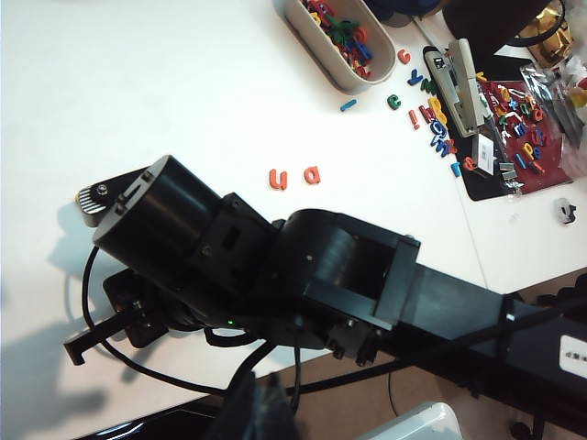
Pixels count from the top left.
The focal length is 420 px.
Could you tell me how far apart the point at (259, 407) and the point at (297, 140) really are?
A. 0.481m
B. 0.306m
A.

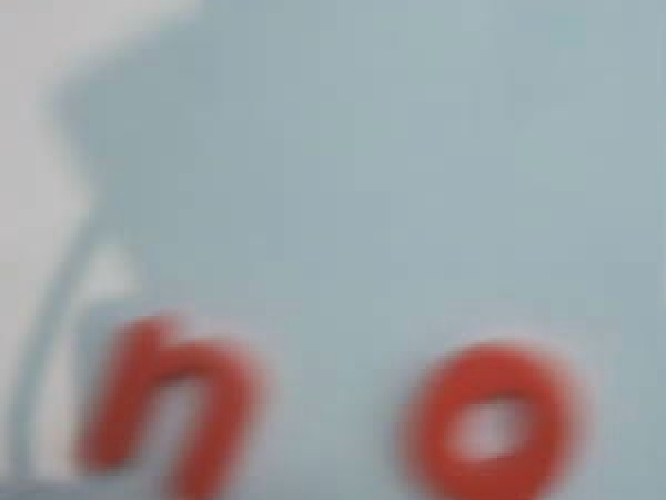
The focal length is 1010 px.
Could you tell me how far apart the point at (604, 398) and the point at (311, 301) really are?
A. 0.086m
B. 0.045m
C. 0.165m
B.

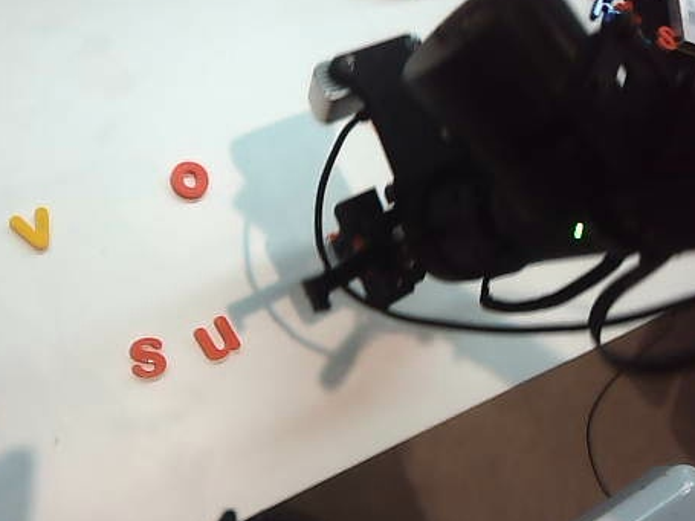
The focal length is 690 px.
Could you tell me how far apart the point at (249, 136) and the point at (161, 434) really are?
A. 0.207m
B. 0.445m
A.

